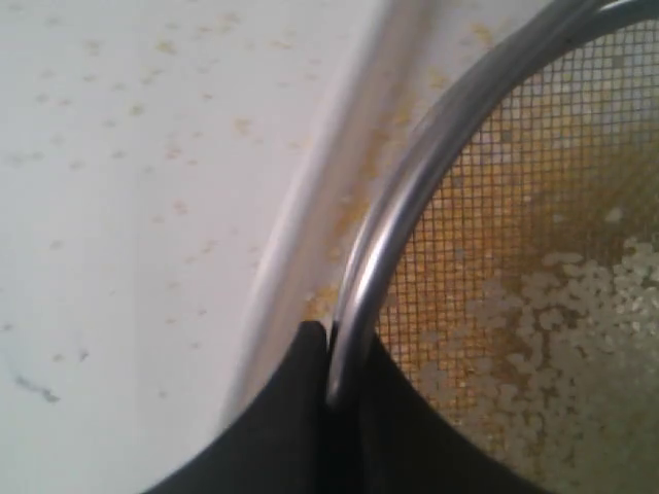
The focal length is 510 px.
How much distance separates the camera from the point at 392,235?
9.2 cm

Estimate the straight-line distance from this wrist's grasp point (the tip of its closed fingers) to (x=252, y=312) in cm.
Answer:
4.7

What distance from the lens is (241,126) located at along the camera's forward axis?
15.3 centimetres

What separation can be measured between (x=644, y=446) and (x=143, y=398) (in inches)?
6.59

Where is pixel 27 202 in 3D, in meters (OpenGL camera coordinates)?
(-0.085, 0.006, -0.145)

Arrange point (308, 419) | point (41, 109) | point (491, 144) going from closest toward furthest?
1. point (308, 419)
2. point (41, 109)
3. point (491, 144)

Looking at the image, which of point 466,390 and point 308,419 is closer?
point 308,419

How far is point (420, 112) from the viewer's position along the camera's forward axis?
0.528 ft

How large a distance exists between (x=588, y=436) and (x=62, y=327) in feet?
0.56

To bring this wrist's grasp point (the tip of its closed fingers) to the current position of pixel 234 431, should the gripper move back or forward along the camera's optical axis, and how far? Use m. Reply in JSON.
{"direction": "back", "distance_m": 0.046}

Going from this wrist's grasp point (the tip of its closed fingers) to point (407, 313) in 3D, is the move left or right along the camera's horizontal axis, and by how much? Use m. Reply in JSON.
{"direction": "right", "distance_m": 0.024}

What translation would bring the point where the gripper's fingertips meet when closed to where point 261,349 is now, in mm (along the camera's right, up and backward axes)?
(-23, -8, -42)

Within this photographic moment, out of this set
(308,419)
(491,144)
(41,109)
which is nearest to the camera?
(308,419)

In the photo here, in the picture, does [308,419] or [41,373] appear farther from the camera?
[41,373]

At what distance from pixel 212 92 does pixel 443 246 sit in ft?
0.28

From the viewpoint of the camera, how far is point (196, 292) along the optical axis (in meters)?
0.16

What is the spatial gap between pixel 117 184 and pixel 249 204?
0.126 ft

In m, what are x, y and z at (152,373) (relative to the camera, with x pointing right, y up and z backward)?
(-0.054, -0.046, -0.158)

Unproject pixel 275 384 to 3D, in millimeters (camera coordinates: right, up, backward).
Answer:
(-9, -28, -88)

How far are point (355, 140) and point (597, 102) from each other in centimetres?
7.9

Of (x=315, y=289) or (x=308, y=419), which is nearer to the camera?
(x=308, y=419)

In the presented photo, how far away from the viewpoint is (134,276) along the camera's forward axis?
0.503 feet

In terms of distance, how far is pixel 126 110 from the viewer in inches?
5.78

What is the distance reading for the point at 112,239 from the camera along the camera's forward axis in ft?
0.49

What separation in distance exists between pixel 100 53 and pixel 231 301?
0.08m

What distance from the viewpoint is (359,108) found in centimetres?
15.7

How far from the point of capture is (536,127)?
165mm
